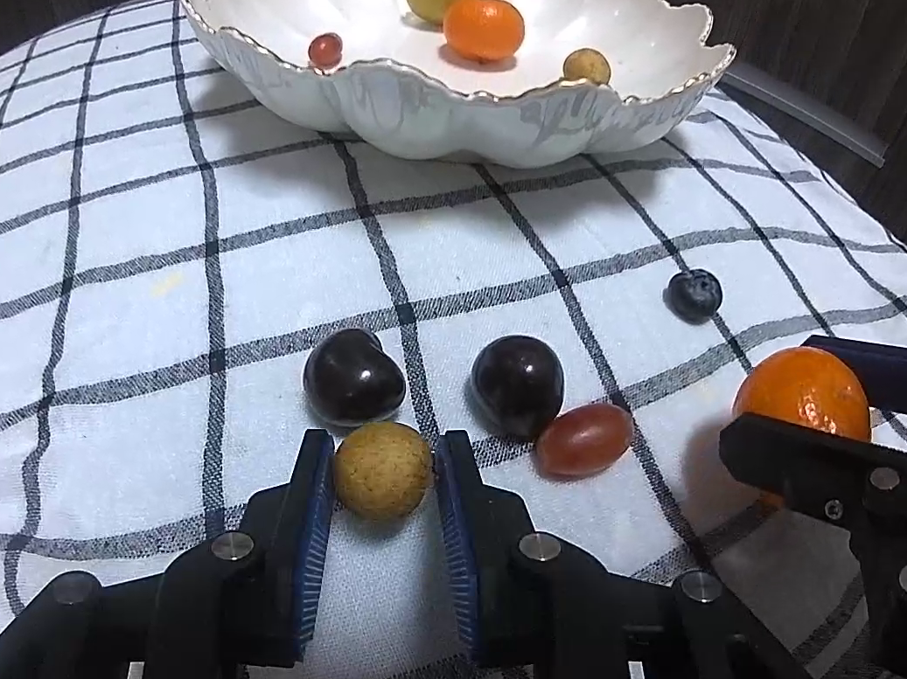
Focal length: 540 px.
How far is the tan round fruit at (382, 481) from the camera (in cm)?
11.7
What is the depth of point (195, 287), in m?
0.18
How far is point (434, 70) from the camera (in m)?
0.28
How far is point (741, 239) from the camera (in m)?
0.21
